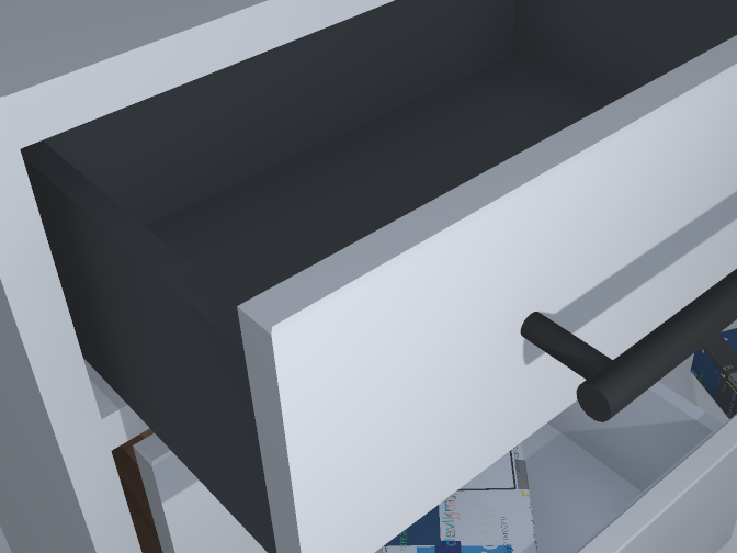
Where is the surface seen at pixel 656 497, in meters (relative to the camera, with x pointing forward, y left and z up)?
(0.445, -0.127, -0.098)

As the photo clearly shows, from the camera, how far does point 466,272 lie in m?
0.239

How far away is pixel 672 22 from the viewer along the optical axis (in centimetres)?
40.8

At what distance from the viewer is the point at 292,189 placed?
0.407 m

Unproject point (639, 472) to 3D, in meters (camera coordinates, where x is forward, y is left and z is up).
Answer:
(0.557, -0.150, -0.108)

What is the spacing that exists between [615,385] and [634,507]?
217 mm

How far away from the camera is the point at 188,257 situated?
1.230ft

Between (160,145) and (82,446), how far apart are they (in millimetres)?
118

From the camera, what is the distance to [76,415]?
309mm

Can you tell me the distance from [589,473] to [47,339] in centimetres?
37.1

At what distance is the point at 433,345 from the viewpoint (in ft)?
0.800

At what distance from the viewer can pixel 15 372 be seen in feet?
1.022

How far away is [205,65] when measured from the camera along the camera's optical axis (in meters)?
0.280

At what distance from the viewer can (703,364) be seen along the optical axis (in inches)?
25.17

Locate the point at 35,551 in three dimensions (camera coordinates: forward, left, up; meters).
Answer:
(0.473, 0.153, -0.127)
